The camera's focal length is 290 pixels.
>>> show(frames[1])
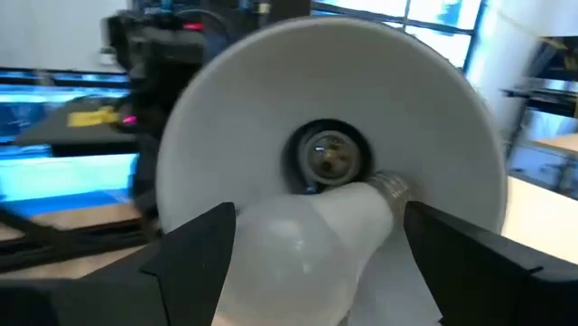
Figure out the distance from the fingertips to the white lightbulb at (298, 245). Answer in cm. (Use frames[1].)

1.5 cm

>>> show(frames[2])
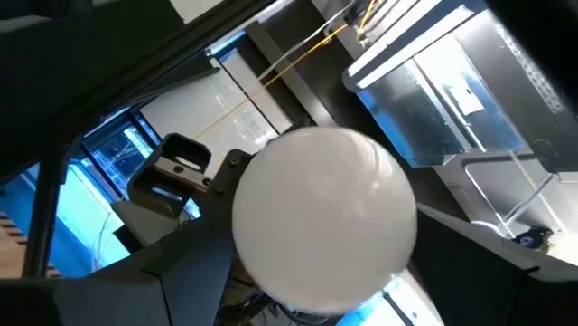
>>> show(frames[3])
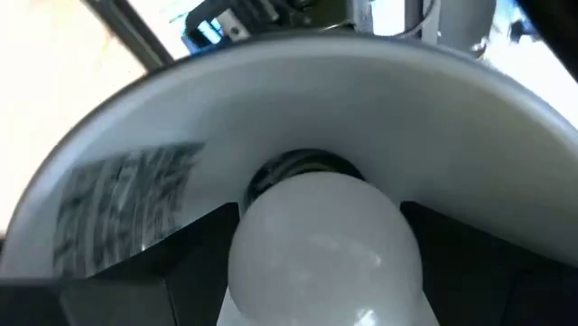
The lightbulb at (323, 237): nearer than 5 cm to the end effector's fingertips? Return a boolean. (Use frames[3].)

true

